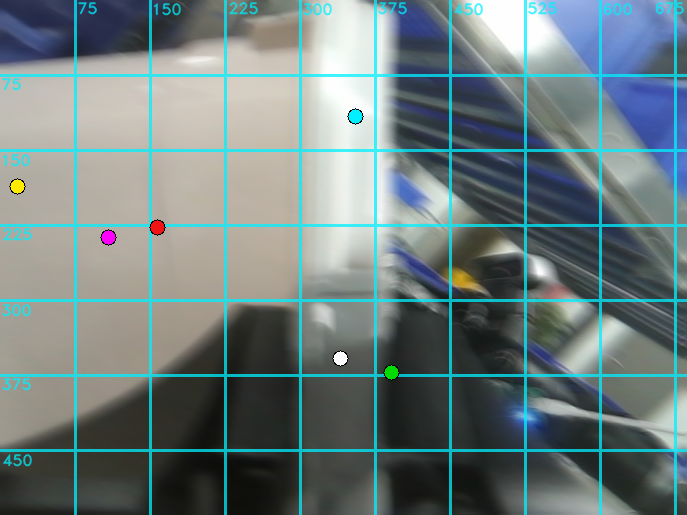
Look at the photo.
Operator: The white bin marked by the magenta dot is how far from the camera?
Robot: ~146 millimetres
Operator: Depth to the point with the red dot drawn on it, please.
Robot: ~144 millimetres
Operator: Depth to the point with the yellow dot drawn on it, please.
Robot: ~150 millimetres
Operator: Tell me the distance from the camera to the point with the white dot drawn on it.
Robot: ~98 millimetres
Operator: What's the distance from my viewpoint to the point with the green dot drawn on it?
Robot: ~97 millimetres
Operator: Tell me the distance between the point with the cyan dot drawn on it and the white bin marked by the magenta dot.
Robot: ~81 millimetres
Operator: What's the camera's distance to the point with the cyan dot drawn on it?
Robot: ~106 millimetres
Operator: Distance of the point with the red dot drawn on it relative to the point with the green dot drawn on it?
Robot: ~79 millimetres
